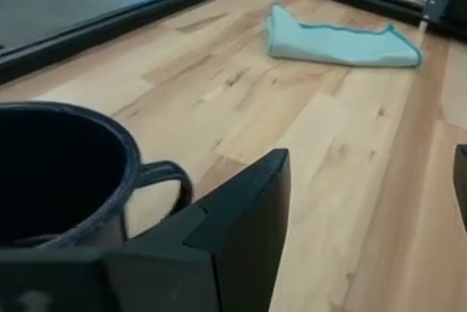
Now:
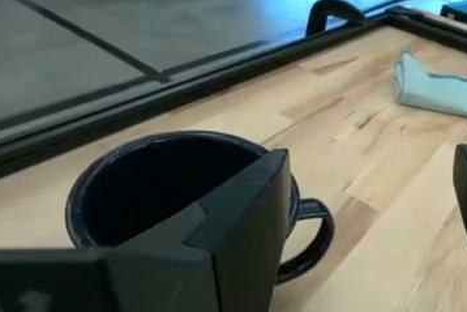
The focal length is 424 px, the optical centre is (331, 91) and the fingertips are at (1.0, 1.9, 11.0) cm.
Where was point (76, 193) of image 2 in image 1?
out of view
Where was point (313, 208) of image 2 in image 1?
[166, 170]
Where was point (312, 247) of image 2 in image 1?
[175, 208]
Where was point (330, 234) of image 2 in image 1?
[189, 195]
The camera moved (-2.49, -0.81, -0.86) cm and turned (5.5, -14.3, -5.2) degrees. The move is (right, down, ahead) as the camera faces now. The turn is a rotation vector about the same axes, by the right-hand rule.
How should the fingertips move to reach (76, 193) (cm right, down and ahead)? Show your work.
Match in image 1: out of view, so can't triangulate
Estimated depth ≈ 18.6 cm
Right of the camera = (x - centre x) · depth / focal length = (76 - 331) · 18.6 / 424 = -11.2 cm
Down from the camera = (y - centre y) · depth / focal length = (193 - 91) · 18.6 / 424 = 4.5 cm
Offset = (right, down, depth) - fingertips = (-11.2, 4.5, 18.6) - (1.0, 1.9, 11.0) = (-12.2, 2.6, 7.6) cm
Would the fingertips close on that exact spot? no
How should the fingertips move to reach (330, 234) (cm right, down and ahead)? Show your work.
Match in image 1: (189, 195)
Lens distortion: small
Without the rotation = (189, 195) rotated by (-5.5, 14.3, 5.2) degrees = (287, 224)
Parallax in x = 287 - 330 = -43 px
Pixels from centre = 287 - 331 = -44 px
Depth = (focal length · move right - pixels from centre · move ahead) / parallax = (424 · (-2.49) - (-44) · (-0.86)) / (-43) = (-1055.76 - 37.84) / (-43) = -1093.6 / (-43) = 25.4 cm
Right of the camera = (x - centre x) · depth / focal length = (330 - 331) · 25.4 / 424 = -0.1 cm
Down from the camera = (y - centre y) · depth / focal length = (234 - 91) · 25.4 / 424 = 8.6 cm
Offset = (right, down, depth) - fingertips = (-0.1, 8.6, 25.4) - (1.0, 1.9, 11.0) = (-1.1, 6.7, 14.4) cm
Would the fingertips close on that exact spot? no
